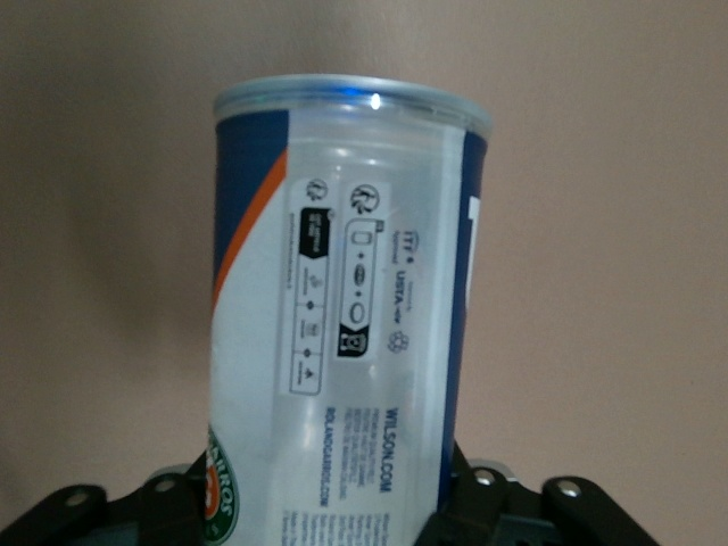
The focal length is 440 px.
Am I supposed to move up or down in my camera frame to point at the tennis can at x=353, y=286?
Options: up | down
up
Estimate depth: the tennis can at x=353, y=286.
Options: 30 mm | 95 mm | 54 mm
95 mm
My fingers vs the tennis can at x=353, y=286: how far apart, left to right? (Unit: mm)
right: 7 mm
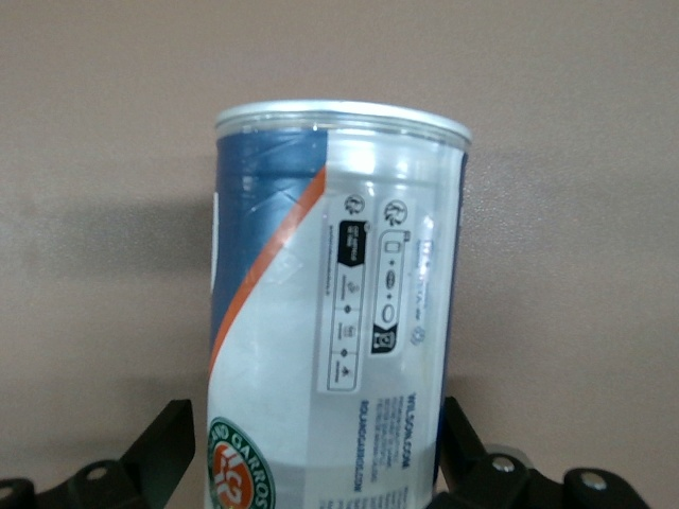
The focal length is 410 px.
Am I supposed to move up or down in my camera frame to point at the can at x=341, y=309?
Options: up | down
up
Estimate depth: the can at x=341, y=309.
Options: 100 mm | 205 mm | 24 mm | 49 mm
100 mm
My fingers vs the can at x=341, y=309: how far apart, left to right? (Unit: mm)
right: 10 mm
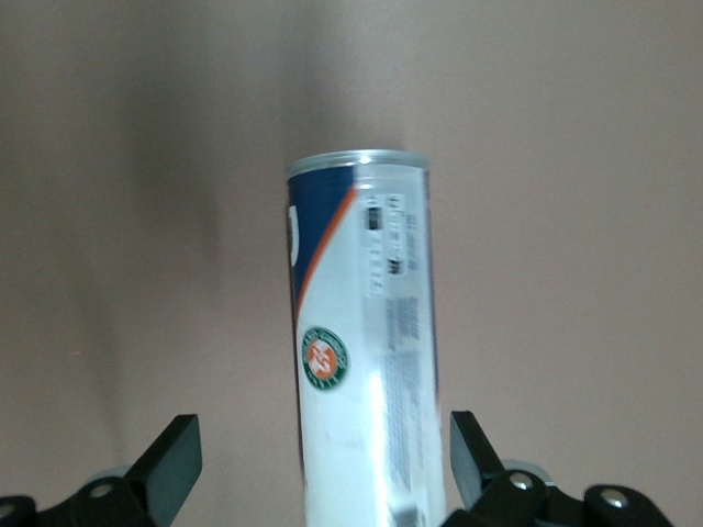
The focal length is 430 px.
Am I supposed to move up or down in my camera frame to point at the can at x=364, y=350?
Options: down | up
up
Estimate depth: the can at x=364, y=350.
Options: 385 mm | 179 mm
179 mm
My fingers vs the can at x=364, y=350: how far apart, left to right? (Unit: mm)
right: 15 mm
